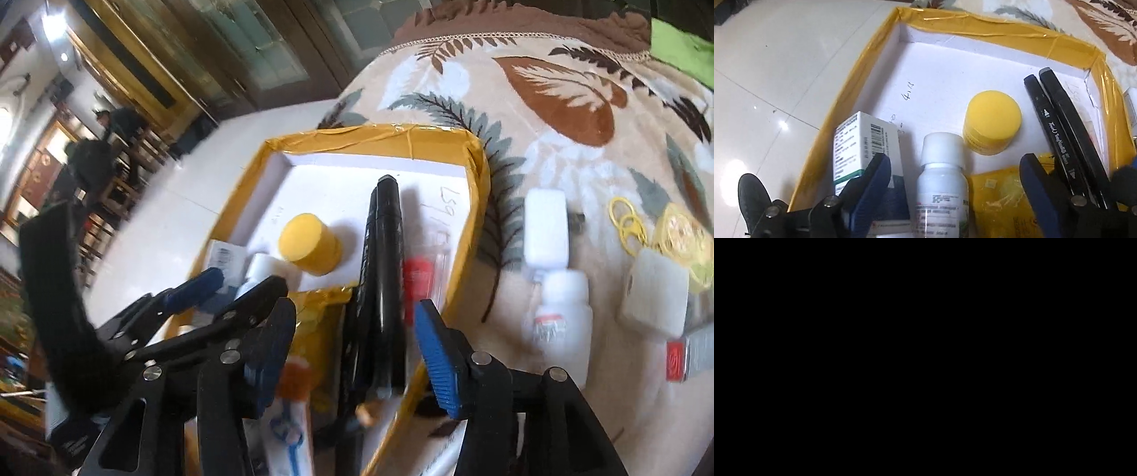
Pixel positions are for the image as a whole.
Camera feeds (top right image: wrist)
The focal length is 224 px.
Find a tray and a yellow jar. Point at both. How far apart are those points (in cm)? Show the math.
Tray: pixel (921, 22), depth ≈ 21.8 cm
Yellow jar: pixel (993, 122), depth ≈ 15.1 cm
Gap in the image plane ≈ 11.1 cm
Depth gap = 21.8 - 15.1 = 6.7 cm
Straight-line distance = sqrt(gap in the image plane^2 + depth gap^2) = sqrt(11.1^2 + 6.7^2) = 13.0 cm
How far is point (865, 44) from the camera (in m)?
0.90
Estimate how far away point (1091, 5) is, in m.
0.31
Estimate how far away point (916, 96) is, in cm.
19.6
